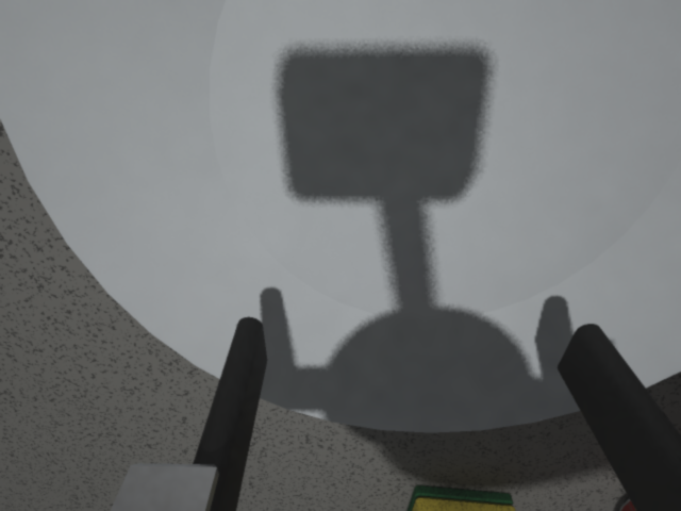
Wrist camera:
the point at x=342, y=346 further than 4 inches from cam
Return a boolean. True
the point at x=16, y=246 further than 2.9 inches from cam
Return a boolean. True
the plate at x=367, y=187 further than 3 inches from cam
Return a boolean. True
the point at x=661, y=202 further than 2 inches from cam
Return a boolean. True
the point at x=1, y=274 further than 4 inches from cam
Return a boolean. True
the point at x=633, y=223 further than 2.8 inches from cam
Return a boolean. True
Q: distance between the point at x=633, y=223 and the plate at x=367, y=187? The actual distance between the point at x=633, y=223 and the plate at x=367, y=187 is close to 3.5 inches.
